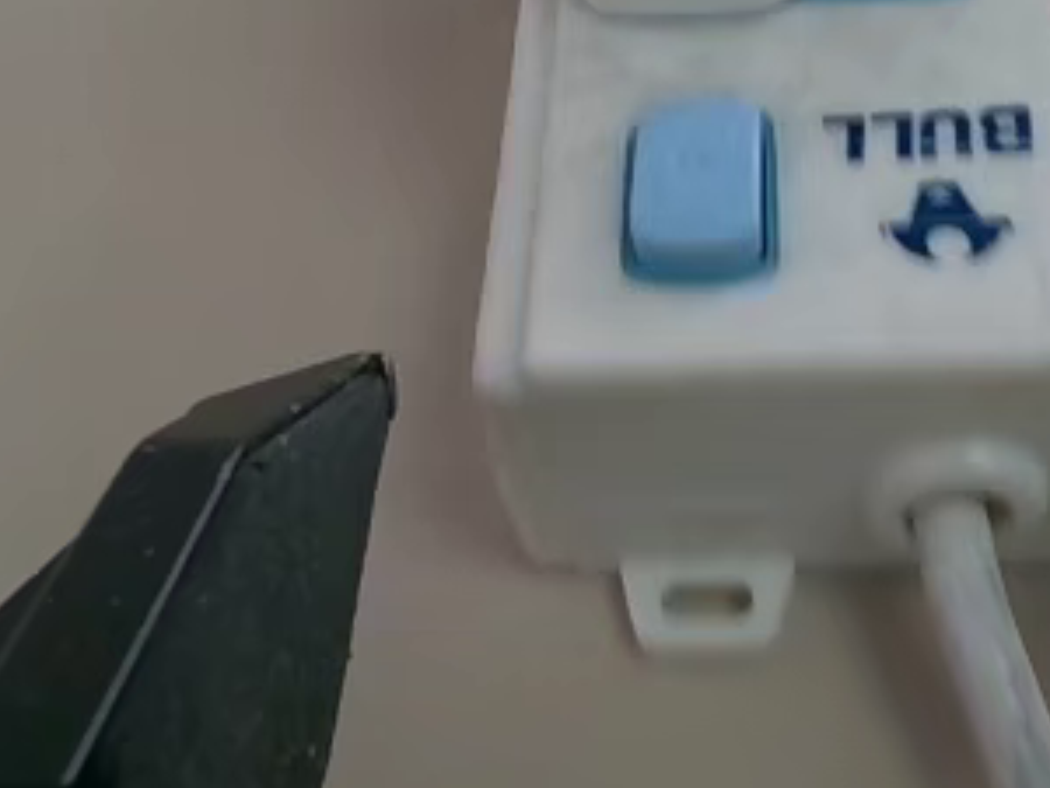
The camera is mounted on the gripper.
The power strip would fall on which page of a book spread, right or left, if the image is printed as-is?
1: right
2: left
1: right
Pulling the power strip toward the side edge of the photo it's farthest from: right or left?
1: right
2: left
2: left
